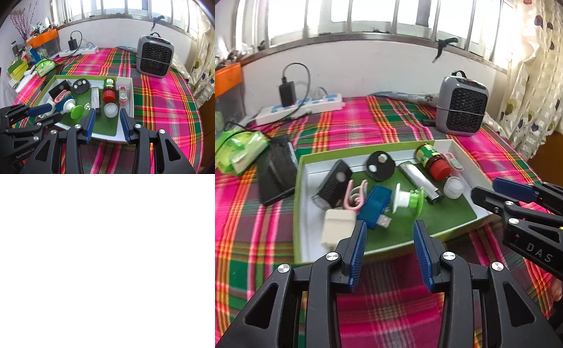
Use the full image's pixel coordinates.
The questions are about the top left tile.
- What distance separates the spot at 170,59 from the camera?
A) 175 mm
B) 83 mm
C) 371 mm
D) 786 mm
- A
- What distance separates the spot at 82,148 from the camera?
A) 121 mm
B) 31 mm
C) 239 mm
D) 61 mm
- A
- What distance separates the spot at 144,46 from the camera?
A) 116 mm
B) 44 mm
C) 71 mm
D) 189 mm
- D
- What distance separates the tray located at 129,87 from the camera?
A) 439 mm
B) 205 mm
- B
- What distance separates the spot at 127,86 from the camera?
A) 122 mm
B) 205 mm
- B
- What distance separates the spot at 163,73 from the camera?
A) 430 mm
B) 210 mm
- B
